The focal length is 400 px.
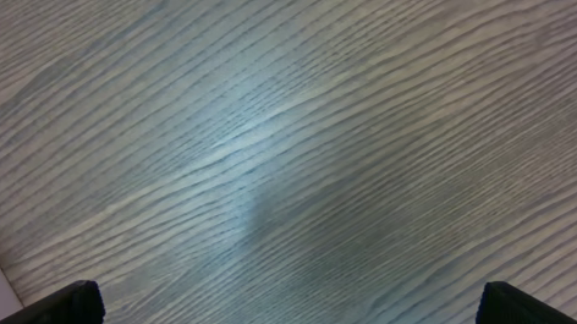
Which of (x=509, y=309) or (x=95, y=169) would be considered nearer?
(x=509, y=309)

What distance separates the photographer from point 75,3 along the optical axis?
1.006ft

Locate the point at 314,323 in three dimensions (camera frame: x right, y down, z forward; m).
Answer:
(0.020, 0.125, 0.307)

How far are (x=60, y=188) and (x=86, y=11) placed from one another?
140 millimetres

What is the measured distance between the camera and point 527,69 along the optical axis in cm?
30.9

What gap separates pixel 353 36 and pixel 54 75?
236 millimetres

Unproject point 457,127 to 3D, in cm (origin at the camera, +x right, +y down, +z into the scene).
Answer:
(13.1, -2.7, 30.9)

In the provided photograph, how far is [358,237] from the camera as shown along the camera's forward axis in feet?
1.009

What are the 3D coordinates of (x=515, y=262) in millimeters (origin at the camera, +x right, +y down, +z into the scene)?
(176, 78, 309)

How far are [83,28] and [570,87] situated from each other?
38.4 centimetres

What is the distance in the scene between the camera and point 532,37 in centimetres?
31.0

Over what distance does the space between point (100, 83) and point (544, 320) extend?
1.039 ft

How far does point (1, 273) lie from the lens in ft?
1.000

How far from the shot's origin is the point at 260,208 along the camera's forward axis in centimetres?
30.7

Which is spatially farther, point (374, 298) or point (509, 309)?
point (374, 298)

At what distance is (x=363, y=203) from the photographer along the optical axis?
308mm

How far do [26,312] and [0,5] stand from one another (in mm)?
329

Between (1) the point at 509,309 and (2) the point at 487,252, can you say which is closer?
(1) the point at 509,309

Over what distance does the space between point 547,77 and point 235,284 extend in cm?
29.1

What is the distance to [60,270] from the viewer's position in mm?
305

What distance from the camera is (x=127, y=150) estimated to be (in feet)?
1.005
